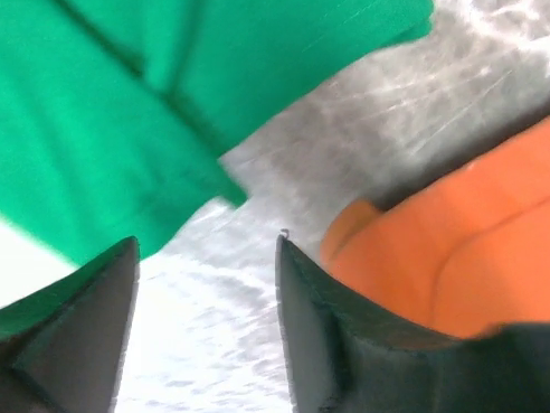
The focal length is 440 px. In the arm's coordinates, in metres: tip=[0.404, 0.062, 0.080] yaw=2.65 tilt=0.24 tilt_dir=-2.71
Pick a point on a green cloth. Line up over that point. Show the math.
Green cloth: pixel (74, 72)
Going straight down, the gripper lands at: (192, 156)
Error right in the picture: about -0.043 m
Error up in the picture: about 0.038 m
Picture right, in the arm's axes = (cos(yaw), sin(yaw)) = (cos(2.65), sin(2.65)) = (-0.882, 0.472)
Picture up, in the arm's axes = (-sin(yaw), cos(yaw)) = (-0.472, -0.882)
Move = error right * picture right + error up * picture up = -0.043 * (-0.882, 0.472) + 0.038 * (-0.472, -0.882) = (0.020, -0.054) m
New position = tip + move = (0.404, 0.062) + (0.020, -0.054) = (0.424, 0.008) m
Distance to move = sqrt(0.020^2 + (-0.054)^2) = 0.058 m
Lined up already (within 0.02 m)? 0.058 >= 0.02, so no
